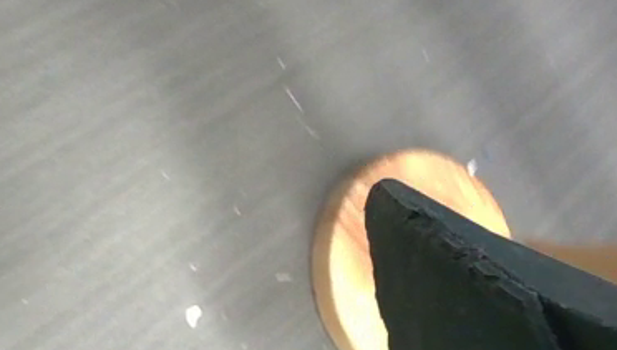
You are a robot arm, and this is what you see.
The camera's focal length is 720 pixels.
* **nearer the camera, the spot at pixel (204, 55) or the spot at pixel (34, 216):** the spot at pixel (34, 216)
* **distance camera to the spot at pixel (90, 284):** 387 mm
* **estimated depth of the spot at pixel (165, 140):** 422 mm
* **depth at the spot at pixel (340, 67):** 501 mm
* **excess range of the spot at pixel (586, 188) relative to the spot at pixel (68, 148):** 231 mm
